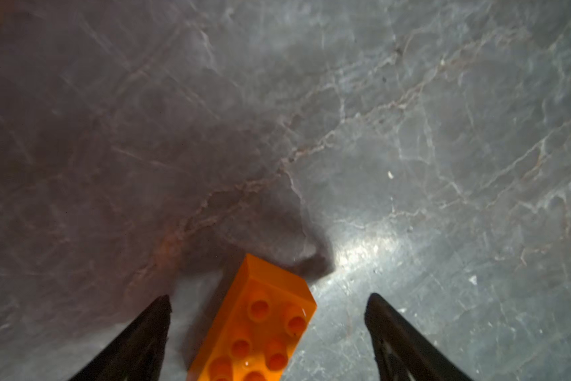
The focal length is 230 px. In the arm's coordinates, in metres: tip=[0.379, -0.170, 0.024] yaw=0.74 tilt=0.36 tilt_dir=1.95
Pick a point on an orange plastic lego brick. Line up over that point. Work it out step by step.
Orange plastic lego brick: at (269, 306)
Where the gripper would land: (266, 309)
Error right in the picture ≈ 0.000 m
Error up in the picture ≈ 0.006 m
Picture right, in the arm's axes = (cos(yaw), sin(yaw)) = (cos(0.74), sin(0.74)) = (0.738, 0.674)
Picture up, in the arm's axes = (-sin(yaw), cos(yaw)) = (-0.674, 0.738)
Move = error right × picture right + error up × picture up = 0.000 × (0.738, 0.674) + 0.006 × (-0.674, 0.738) = (-0.004, 0.004) m
Goal = tip + move = (0.379, -0.170) + (-0.004, 0.004) = (0.375, -0.166) m
Length of the move = √((-0.004)² + 0.004²) = 0.006 m
Lined up before moving (within 0.02 m)? 0.006 < 0.02, so yes
